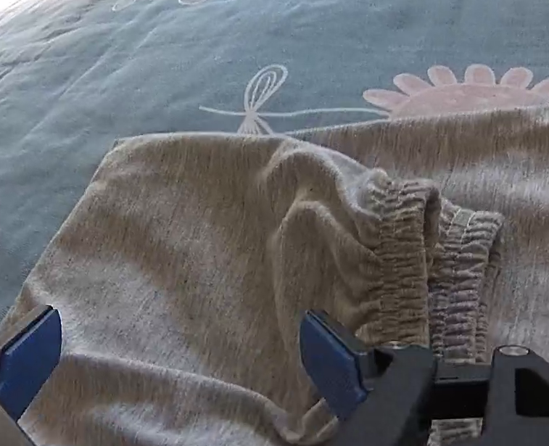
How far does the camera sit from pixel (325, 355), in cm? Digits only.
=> 12.5
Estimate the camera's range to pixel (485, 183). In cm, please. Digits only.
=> 23.0
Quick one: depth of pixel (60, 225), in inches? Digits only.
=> 13.3
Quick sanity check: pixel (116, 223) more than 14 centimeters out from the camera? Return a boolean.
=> True
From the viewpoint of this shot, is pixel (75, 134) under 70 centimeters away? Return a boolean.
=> True
